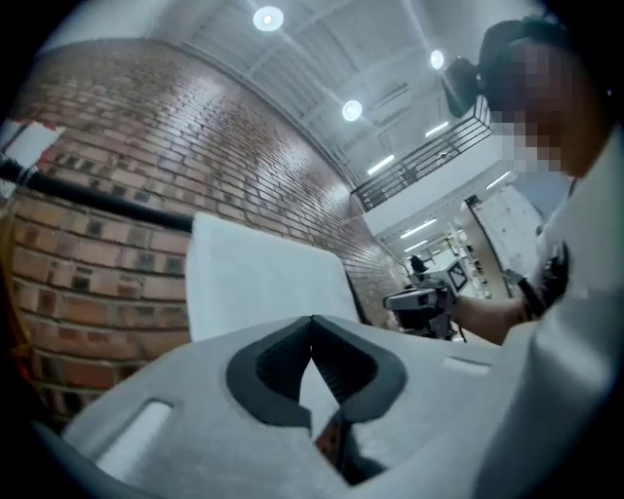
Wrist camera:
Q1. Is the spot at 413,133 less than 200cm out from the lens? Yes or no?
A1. No.

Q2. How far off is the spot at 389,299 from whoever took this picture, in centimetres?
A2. 25.5cm.

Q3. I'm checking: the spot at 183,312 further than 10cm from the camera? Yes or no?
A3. Yes.

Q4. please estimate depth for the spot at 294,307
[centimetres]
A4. 27.0cm.

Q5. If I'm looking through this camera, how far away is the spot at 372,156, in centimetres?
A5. 427.9cm.

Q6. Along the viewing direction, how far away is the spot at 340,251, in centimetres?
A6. 118.5cm.

